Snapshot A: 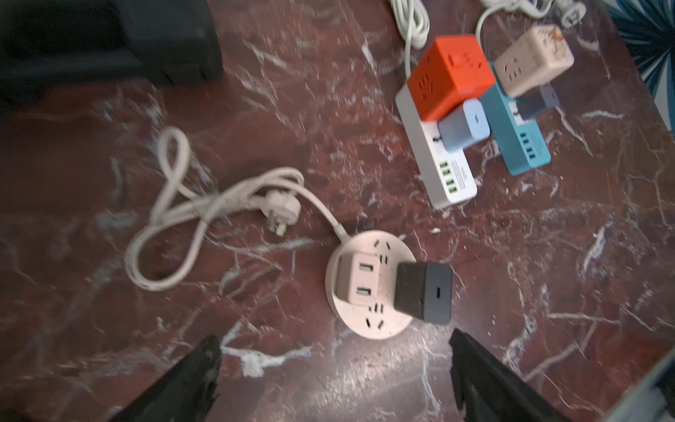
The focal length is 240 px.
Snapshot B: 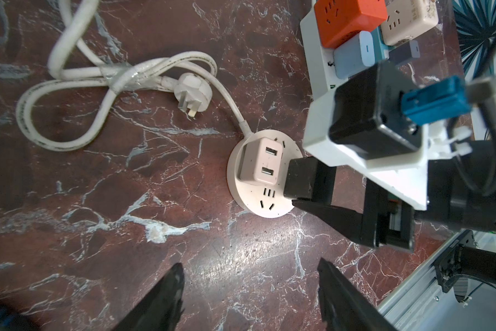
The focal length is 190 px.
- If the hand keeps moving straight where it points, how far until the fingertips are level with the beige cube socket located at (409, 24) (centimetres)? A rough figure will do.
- About 30 cm.
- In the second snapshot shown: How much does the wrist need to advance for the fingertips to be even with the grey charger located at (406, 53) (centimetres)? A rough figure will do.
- About 31 cm.
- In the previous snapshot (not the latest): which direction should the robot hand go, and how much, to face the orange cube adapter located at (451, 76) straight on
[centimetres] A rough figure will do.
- 12 cm to the right, 9 cm up.
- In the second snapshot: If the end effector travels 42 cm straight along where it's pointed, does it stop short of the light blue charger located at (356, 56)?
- No.
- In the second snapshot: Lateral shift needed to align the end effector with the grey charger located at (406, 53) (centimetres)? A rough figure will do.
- 27 cm to the right.
